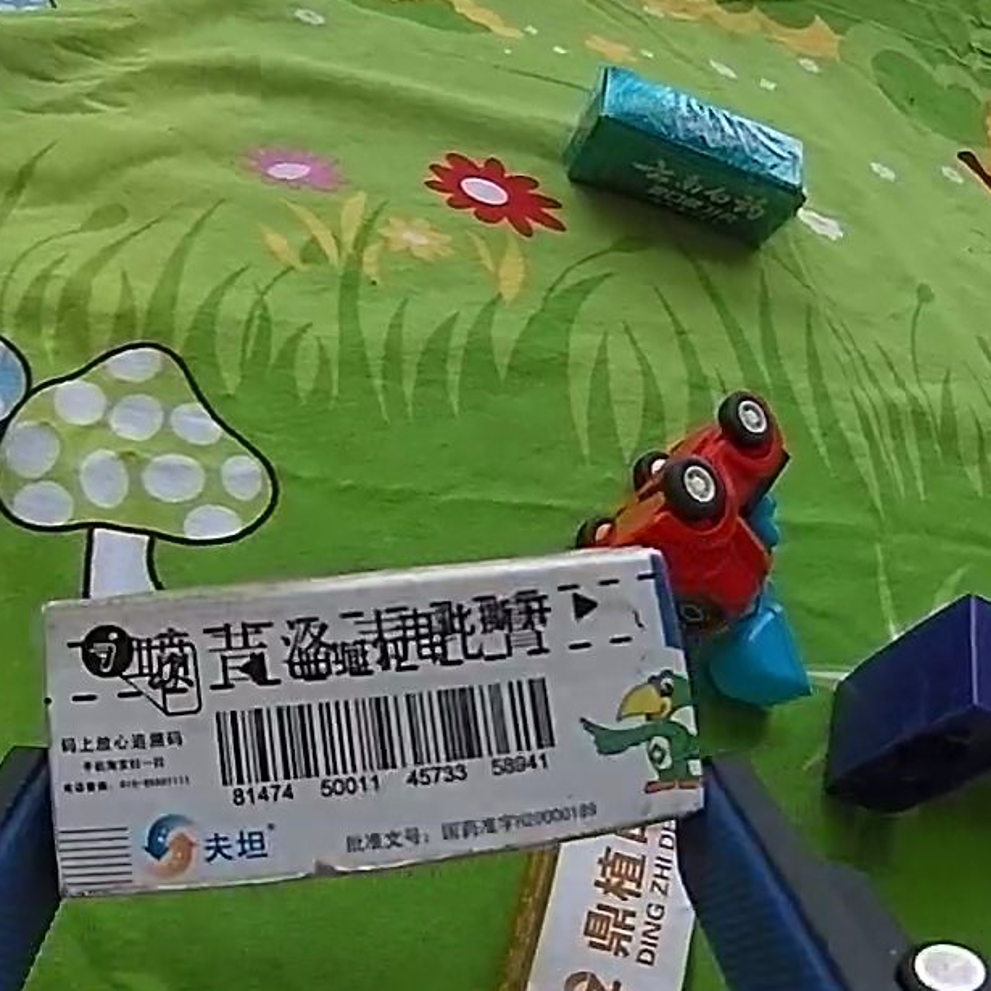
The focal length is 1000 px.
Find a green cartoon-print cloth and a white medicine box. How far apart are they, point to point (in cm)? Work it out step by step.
Green cartoon-print cloth: at (5, 158), depth ≈ 24.2 cm
White medicine box: at (368, 730), depth ≈ 10.5 cm
Gap in the image plane ≈ 15.1 cm
Depth gap = 24.2 − 10.5 = 13.7 cm
Straight-line distance = √(gap in the image plane² + depth gap²) = √(15.1² + 13.7²) = 20.4 cm
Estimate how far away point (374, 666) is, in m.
0.108
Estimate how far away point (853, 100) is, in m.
0.378
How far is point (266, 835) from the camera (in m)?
0.100
